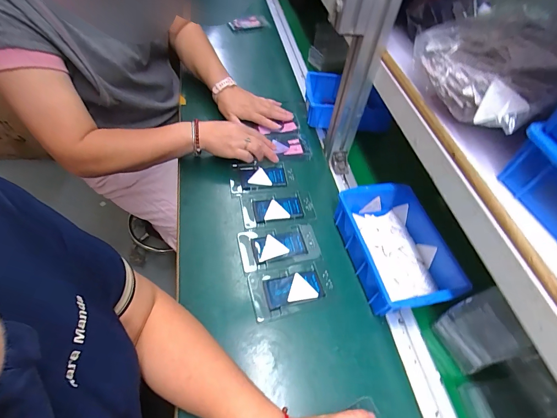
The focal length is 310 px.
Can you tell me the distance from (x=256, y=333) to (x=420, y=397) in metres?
0.23

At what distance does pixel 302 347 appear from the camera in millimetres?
427

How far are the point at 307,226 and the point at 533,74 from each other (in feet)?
1.15

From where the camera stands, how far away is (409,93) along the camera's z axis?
1.327 ft

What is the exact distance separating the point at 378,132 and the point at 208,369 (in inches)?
21.75

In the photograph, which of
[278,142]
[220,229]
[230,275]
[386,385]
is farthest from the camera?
[278,142]

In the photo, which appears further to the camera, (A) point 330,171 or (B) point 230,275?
(A) point 330,171

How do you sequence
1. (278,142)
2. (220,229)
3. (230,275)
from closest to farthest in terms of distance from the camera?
(230,275)
(220,229)
(278,142)

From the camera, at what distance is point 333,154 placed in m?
0.63

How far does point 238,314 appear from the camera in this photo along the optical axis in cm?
44.9

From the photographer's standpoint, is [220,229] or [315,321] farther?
[220,229]

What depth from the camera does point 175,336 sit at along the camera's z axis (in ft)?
1.21

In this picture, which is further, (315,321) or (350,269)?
(350,269)

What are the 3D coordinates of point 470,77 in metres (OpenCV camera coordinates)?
(0.208, -0.142, 0.337)

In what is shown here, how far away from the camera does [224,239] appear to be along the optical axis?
1.722 ft

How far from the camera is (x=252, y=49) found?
929 mm

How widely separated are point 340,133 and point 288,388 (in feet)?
1.46

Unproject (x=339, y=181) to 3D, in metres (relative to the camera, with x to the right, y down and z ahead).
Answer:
(0.124, -0.055, 0.631)

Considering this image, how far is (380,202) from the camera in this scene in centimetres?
55.2

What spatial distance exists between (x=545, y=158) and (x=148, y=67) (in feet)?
2.34

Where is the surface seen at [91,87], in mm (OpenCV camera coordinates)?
(-333, -217, 553)

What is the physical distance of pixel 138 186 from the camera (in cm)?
77.9

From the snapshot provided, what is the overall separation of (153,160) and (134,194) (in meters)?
0.26
